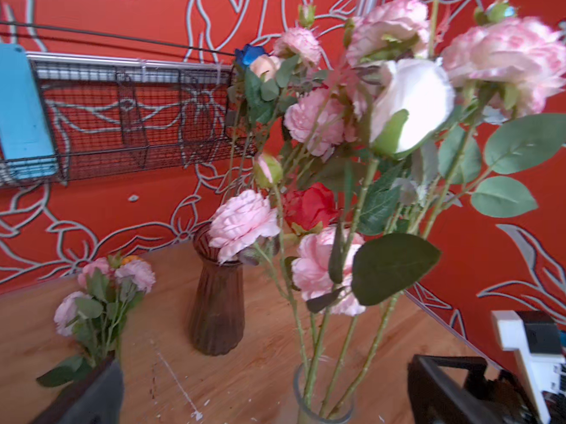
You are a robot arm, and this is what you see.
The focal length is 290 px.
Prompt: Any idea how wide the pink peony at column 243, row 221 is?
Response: 4.5 cm

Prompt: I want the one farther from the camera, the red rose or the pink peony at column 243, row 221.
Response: the red rose

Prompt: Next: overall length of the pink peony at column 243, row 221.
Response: 6.3 cm

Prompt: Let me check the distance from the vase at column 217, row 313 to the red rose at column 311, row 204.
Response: 25.5 cm

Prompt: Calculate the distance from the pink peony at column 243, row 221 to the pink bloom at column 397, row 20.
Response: 20.0 cm

